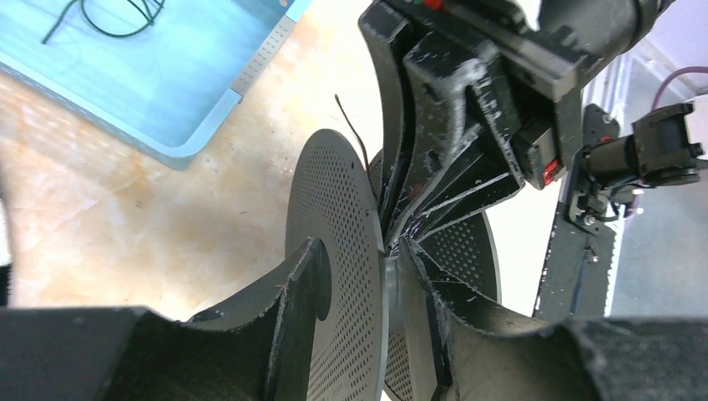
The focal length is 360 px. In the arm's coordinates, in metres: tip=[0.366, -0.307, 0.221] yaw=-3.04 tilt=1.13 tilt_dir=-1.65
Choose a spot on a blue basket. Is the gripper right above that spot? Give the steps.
Blue basket: pixel (155, 83)
Spot straight below the gripper: (281, 267)
Error right in the picture ≈ -0.121 m
Error up in the picture ≈ 0.155 m
Picture right, in the arm's axes = (cos(yaw), sin(yaw)) = (cos(-3.04), sin(-3.04)) = (-0.995, -0.101)
Picture up, in the arm's axes = (-sin(yaw), cos(yaw)) = (0.101, -0.995)
Move = error right * picture right + error up * picture up = -0.121 * (-0.995, -0.101) + 0.155 * (0.101, -0.995) = (0.136, -0.142) m
New position = tip + move = (0.366, -0.307) + (0.136, -0.142) = (0.502, -0.449) m
Length of the move = sqrt(0.136^2 + (-0.142)^2) = 0.197 m
Lined up (within 0.02 m)? 0.197 >= 0.02, so no
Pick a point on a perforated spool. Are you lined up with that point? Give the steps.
Perforated spool: pixel (332, 215)
Spot straight below the gripper: (281, 267)
Error right in the picture ≈ 0.005 m
Error up in the picture ≈ 0.025 m
Picture right, in the arm's axes = (cos(yaw), sin(yaw)) = (cos(-3.04), sin(-3.04)) = (-0.995, -0.101)
Picture up, in the arm's axes = (-sin(yaw), cos(yaw)) = (0.101, -0.995)
Move = error right * picture right + error up * picture up = 0.005 * (-0.995, -0.101) + 0.025 * (0.101, -0.995) = (-0.002, -0.025) m
New position = tip + move = (0.366, -0.307) + (-0.002, -0.025) = (0.364, -0.332) m
Length of the move = sqrt((-0.002)^2 + (-0.025)^2) = 0.025 m
Lined up (within 0.02 m)? 0.025 >= 0.02, so no
